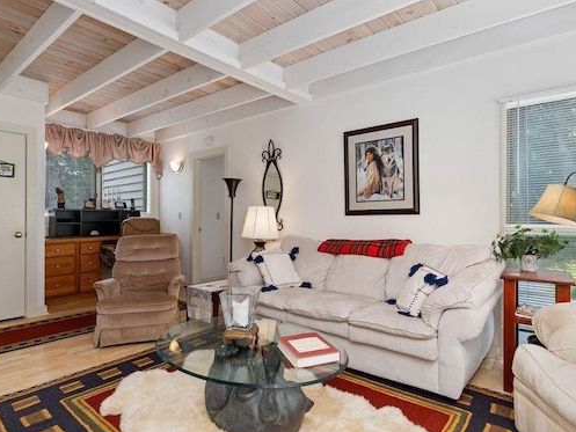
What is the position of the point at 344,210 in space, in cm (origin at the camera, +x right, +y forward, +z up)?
(58, 371, 6)

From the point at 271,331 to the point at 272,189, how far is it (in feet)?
7.73

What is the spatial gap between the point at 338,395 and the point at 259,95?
9.85 ft

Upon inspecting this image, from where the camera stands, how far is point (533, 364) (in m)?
1.69

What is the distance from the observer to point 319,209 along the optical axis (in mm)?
3937

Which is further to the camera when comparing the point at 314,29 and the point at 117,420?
the point at 314,29

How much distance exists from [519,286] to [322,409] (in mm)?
1832

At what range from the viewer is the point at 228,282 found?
3.60 metres

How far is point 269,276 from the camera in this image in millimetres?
3327

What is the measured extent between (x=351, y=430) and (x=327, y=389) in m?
0.46

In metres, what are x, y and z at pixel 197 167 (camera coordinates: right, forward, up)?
(-1.32, 5.45, 0.71)

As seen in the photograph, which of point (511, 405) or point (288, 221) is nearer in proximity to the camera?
point (511, 405)

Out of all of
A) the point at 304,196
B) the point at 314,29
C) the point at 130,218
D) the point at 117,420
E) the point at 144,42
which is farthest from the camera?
the point at 130,218

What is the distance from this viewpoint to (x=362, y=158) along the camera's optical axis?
3557mm

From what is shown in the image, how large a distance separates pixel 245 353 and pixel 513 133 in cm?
250

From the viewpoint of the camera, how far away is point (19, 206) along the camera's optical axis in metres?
4.10

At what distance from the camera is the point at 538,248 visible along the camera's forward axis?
2.34 metres

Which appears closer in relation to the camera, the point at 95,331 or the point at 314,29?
the point at 314,29

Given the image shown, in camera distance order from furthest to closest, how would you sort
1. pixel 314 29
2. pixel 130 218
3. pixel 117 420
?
pixel 130 218
pixel 314 29
pixel 117 420

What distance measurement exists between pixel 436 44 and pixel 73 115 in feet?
15.4

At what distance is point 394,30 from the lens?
2786 mm

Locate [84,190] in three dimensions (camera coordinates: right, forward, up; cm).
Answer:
(-309, 565, 38)

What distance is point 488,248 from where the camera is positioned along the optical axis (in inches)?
105
